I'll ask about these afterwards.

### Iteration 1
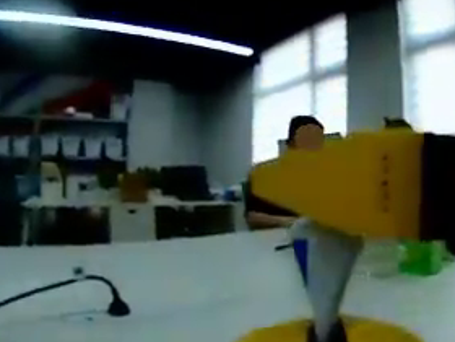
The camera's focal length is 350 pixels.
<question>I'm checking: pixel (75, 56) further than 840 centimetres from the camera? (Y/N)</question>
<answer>N.</answer>

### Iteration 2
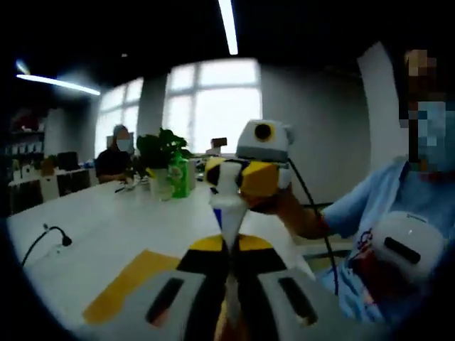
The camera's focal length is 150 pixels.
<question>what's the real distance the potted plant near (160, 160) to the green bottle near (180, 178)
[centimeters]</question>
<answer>23 centimetres.</answer>
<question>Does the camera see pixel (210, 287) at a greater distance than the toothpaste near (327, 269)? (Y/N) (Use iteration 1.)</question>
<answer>Y.</answer>
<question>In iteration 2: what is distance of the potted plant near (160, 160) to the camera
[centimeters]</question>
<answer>79 centimetres.</answer>

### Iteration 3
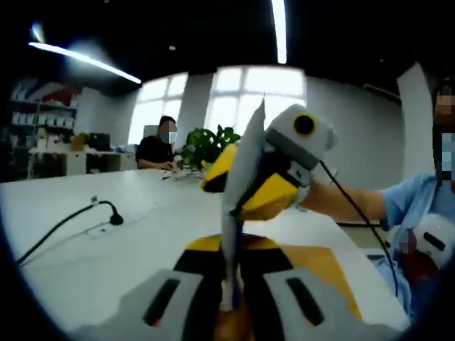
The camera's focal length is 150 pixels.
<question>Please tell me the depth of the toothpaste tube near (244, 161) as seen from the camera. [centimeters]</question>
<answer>8 centimetres.</answer>
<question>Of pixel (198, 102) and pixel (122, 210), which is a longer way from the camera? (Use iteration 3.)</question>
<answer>Pixel (198, 102).</answer>
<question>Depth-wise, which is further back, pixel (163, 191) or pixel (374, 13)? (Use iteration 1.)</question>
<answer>Pixel (163, 191).</answer>

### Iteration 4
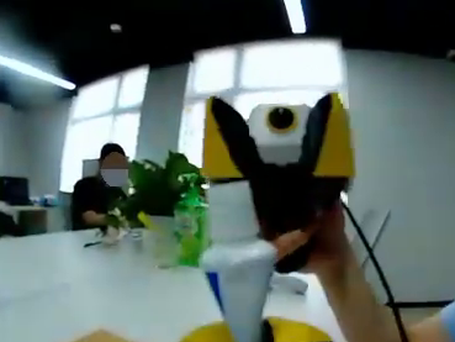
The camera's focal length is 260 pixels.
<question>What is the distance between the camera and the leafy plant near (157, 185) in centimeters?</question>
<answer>89 centimetres.</answer>

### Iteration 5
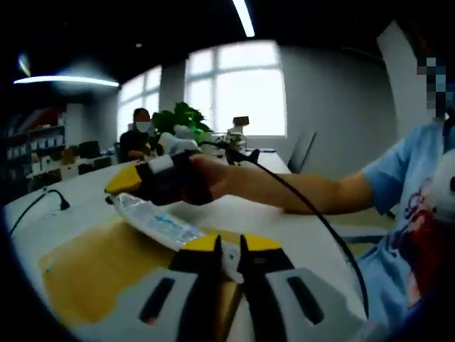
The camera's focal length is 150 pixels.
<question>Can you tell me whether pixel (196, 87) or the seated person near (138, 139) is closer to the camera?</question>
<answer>The seated person near (138, 139).</answer>
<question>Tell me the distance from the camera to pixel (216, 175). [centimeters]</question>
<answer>25 centimetres.</answer>
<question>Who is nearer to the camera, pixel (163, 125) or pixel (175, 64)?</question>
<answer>Pixel (163, 125).</answer>
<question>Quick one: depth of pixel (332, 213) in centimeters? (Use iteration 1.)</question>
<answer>8 centimetres.</answer>
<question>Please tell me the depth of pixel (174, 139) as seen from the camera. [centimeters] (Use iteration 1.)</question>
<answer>541 centimetres.</answer>
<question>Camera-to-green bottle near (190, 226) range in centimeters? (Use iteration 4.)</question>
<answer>70 centimetres.</answer>
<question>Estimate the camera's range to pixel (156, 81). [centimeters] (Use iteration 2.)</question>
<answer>236 centimetres.</answer>
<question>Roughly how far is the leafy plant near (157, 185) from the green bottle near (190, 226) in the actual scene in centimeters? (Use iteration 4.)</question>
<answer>26 centimetres.</answer>
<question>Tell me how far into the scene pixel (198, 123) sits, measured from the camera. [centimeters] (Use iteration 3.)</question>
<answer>276 centimetres.</answer>
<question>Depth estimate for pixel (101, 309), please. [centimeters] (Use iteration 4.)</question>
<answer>36 centimetres.</answer>
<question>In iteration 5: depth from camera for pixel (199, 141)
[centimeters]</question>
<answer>64 centimetres.</answer>
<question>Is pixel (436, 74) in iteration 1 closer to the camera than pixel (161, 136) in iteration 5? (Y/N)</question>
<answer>N.</answer>
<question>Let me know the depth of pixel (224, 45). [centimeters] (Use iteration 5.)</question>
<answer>204 centimetres.</answer>
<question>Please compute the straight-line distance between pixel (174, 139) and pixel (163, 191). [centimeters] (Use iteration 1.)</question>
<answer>205 centimetres.</answer>
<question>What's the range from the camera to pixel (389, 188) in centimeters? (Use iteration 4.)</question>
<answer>199 centimetres.</answer>
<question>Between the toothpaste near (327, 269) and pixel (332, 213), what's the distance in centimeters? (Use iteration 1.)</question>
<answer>2 centimetres.</answer>
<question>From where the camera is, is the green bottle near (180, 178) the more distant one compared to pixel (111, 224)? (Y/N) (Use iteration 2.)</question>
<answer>Y.</answer>
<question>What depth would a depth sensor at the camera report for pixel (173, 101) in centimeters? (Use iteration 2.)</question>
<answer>243 centimetres.</answer>
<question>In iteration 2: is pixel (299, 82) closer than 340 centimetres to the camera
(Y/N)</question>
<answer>Y.</answer>
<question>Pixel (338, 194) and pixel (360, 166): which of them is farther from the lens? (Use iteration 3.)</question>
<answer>Pixel (360, 166).</answer>
